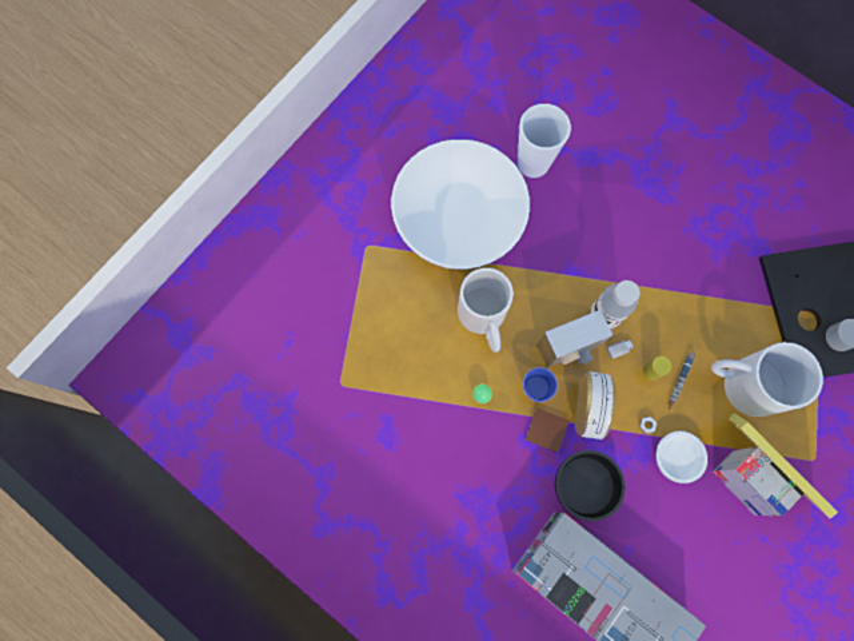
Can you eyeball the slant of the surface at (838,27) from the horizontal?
90 degrees
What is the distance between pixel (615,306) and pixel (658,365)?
10.9 cm
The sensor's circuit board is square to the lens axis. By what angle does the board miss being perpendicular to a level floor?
76 degrees
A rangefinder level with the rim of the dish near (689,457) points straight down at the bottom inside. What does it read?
1.4 cm
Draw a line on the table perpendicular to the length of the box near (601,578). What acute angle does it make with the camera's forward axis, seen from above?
39 degrees
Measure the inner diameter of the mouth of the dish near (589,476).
8.2 cm
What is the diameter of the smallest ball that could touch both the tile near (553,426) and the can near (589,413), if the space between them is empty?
0.7 cm
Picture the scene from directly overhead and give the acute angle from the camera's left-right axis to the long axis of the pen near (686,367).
63 degrees
